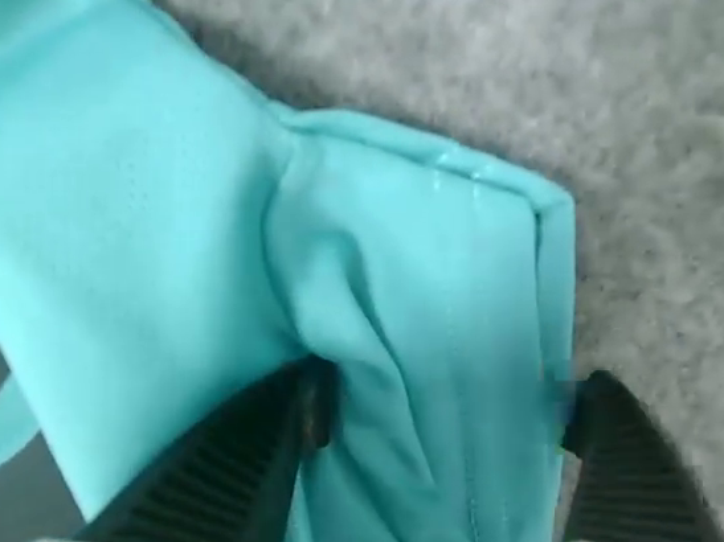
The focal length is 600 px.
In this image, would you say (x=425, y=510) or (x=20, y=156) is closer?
(x=20, y=156)

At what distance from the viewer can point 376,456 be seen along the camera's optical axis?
128 millimetres

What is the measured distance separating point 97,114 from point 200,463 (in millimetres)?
61

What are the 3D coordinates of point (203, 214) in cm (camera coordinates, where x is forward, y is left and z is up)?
(11.0, 2.9, 1.0)

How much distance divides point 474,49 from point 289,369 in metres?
0.073

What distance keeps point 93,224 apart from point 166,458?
4.2 cm

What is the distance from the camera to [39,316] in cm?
10.5

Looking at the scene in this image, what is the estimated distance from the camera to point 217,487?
91 millimetres

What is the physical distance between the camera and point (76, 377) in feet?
0.354

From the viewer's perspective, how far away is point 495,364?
0.122 m

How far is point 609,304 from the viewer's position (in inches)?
5.11

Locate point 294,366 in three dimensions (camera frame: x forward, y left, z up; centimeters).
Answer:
(12.5, 1.4, -2.0)

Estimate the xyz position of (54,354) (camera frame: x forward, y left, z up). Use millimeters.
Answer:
(107, 54, -15)

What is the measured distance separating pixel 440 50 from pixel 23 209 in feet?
0.261

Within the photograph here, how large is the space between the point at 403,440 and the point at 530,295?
1.57 inches

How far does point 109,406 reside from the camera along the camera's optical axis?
11.0 cm

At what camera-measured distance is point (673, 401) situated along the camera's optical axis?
0.138m

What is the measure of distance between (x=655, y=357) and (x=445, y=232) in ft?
0.194

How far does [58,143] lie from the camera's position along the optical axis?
10.2cm
